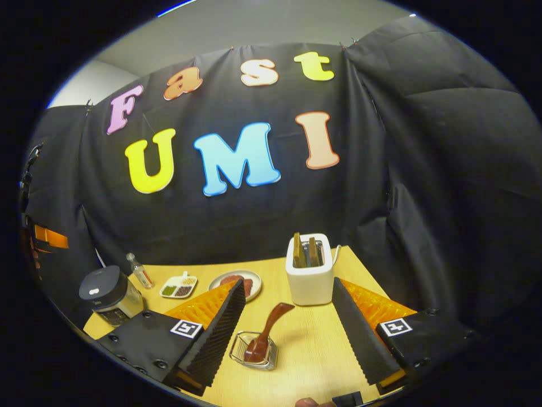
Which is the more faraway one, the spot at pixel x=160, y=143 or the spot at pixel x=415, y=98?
the spot at pixel x=160, y=143
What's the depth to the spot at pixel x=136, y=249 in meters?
0.818 m
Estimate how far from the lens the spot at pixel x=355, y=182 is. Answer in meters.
0.800 m
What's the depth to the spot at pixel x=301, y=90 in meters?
0.741 m
